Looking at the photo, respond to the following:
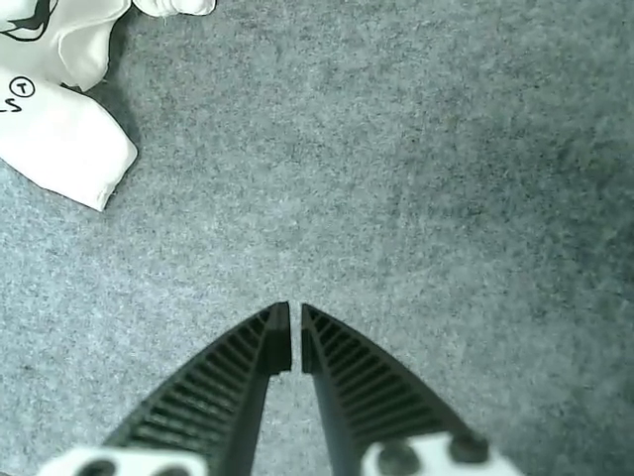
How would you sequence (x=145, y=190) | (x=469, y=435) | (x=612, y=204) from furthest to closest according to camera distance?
(x=145, y=190)
(x=612, y=204)
(x=469, y=435)

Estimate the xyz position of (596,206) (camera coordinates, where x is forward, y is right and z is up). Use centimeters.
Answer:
(23.9, 15.0, 1.7)

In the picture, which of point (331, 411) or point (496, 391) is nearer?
point (331, 411)

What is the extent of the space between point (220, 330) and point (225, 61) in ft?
0.539

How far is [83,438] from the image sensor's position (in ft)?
0.966

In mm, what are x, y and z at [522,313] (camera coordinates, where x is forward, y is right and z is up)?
(247, 114, -41)

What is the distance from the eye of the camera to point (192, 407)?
0.293 feet

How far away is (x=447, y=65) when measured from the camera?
249 millimetres

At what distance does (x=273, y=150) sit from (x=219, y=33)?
79mm

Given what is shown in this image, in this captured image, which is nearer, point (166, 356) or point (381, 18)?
point (381, 18)

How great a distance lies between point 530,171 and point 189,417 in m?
0.223

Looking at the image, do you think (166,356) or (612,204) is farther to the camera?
(166,356)

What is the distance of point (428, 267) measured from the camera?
10.03 inches

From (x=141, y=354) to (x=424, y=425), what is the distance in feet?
0.808

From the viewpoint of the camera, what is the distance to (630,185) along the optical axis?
236 mm

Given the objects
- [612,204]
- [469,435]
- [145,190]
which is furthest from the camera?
[145,190]

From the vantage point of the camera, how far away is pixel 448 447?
0.075 metres

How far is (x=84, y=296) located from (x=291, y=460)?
0.552 feet

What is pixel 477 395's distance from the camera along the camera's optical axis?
25.2cm

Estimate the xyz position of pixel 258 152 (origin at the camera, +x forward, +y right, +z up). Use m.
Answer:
(0.270, -0.035, 0.052)

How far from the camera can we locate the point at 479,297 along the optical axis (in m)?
0.251

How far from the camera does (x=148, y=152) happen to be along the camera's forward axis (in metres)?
0.282

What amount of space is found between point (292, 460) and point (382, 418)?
0.212 metres
